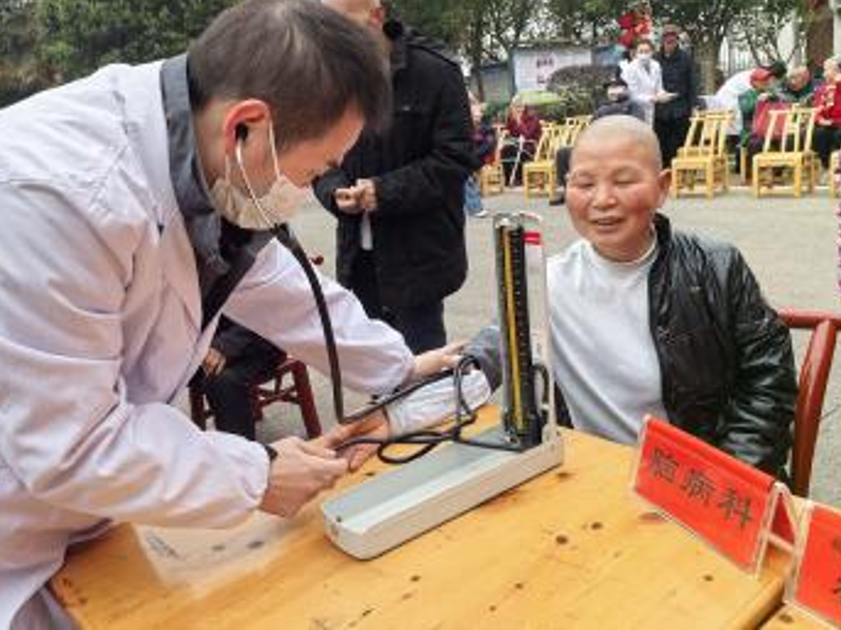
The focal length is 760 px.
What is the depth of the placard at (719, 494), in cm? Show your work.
Edge pixels: (638, 459), (770, 528)
Physical span ≈ 17.7 cm
Apparent span = √((770 − 638)² + (528 − 459)²) = 149 px
Depth = focal length × physical span / apparent span = 760 × 17.7 / 149 = 90.3 cm
